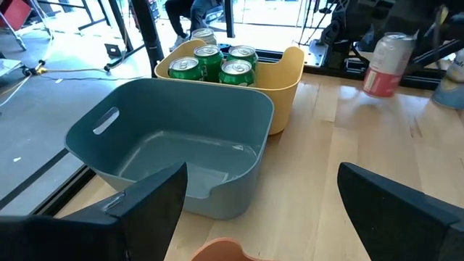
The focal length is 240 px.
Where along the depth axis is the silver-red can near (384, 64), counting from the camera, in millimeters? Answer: 464 millimeters
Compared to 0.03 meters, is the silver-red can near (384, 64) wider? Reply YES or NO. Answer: YES
